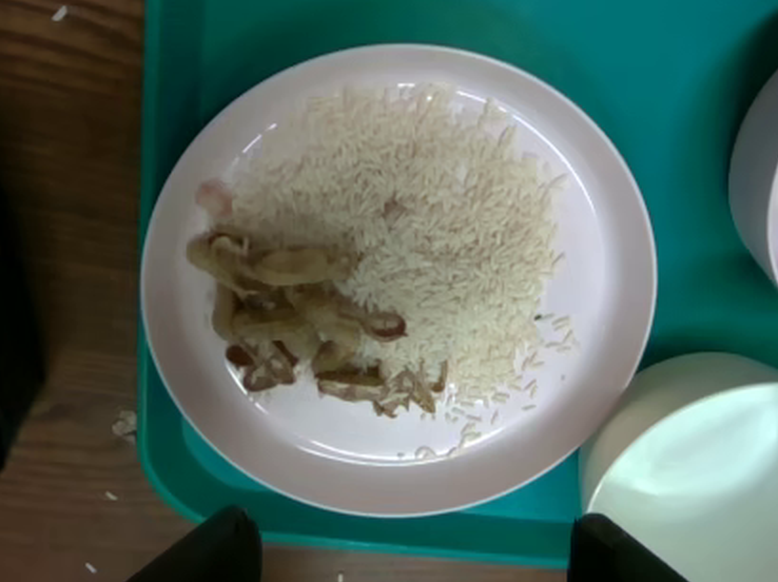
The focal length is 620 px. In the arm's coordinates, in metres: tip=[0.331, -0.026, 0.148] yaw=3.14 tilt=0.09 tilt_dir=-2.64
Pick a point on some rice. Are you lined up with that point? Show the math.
Rice: at (387, 177)
Going straight down, the gripper lands at: (385, 263)
Gap right in the image ≈ 0.001 m
Gap up in the image ≈ 0.029 m
Image right, in the arm's axes = (cos(yaw), sin(yaw)) = (cos(3.14), sin(3.14)) = (-1.000, 0.002)
Image up, in the arm's axes = (-sin(yaw), cos(yaw)) = (-0.002, -1.000)
Move = gap right × image right + gap up × image up = 0.001 × (-1.000, 0.002) + 0.029 × (-0.002, -1.000) = (-0.001, -0.029) m
Target = tip + move = (0.331, -0.026) + (-0.001, -0.029) = (0.330, -0.055) m
Length of the move = √((-0.001)² + (-0.029)²) = 0.029 m
Lined up (within 0.02 m)? 0.029 ≥ 0.02, so no
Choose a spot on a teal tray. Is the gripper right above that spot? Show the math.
Teal tray: at (657, 48)
Going straight down, the gripper lands at: (385, 263)
Gap right in the image ≈ 0.094 m
Gap up in the image ≈ 0.071 m
Image right, in the arm's axes = (cos(yaw), sin(yaw)) = (cos(3.14), sin(3.14)) = (-1.000, 0.002)
Image up, in the arm's axes = (-sin(yaw), cos(yaw)) = (-0.002, -1.000)
Move = gap right × image right + gap up × image up = 0.094 × (-1.000, 0.002) + 0.071 × (-0.002, -1.000) = (-0.094, -0.071) m
Target = tip + move = (0.331, -0.026) + (-0.094, -0.071) = (0.237, -0.097) m
Length of the move = √((-0.094)² + (-0.071)²) = 0.118 m
Lined up (within 0.02 m)? 0.118 ≥ 0.02, so no
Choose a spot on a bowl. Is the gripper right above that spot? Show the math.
Bowl: at (733, 459)
Going straight down, the gripper lands at: (385, 263)
Gap right in the image ≈ 0.161 m
Gap up in the image ≈ -0.103 m
Image right, in the arm's axes = (cos(yaw), sin(yaw)) = (cos(3.14), sin(3.14)) = (-1.000, 0.002)
Image up, in the arm's axes = (-sin(yaw), cos(yaw)) = (-0.002, -1.000)
Move = gap right × image right + gap up × image up = 0.161 × (-1.000, 0.002) + (-0.103) × (-0.002, -1.000) = (-0.161, 0.103) m
Target = tip + move = (0.331, -0.026) + (-0.161, 0.103) = (0.170, 0.077) m
Length of the move = √((-0.161)² + 0.103²) = 0.191 m
Lined up (within 0.02 m)? 0.191 ≥ 0.02, so no
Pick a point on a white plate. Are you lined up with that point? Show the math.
White plate: at (335, 457)
Going straight down, the gripper lands at: (385, 263)
Gap right in the image ≈ -0.022 m
Gap up in the image ≈ -0.091 m
Image right, in the arm's axes = (cos(yaw), sin(yaw)) = (cos(3.14), sin(3.14)) = (-1.000, 0.002)
Image up, in the arm's axes = (-sin(yaw), cos(yaw)) = (-0.002, -1.000)
Move = gap right × image right + gap up × image up = -0.022 × (-1.000, 0.002) + (-0.091) × (-0.002, -1.000) = (0.022, 0.091) m
Target = tip + move = (0.331, -0.026) + (0.022, 0.091) = (0.353, 0.065) m
Length of the move = √(0.022² + 0.091²) = 0.094 m
Lined up (within 0.02 m)? 0.094 ≥ 0.02, so no
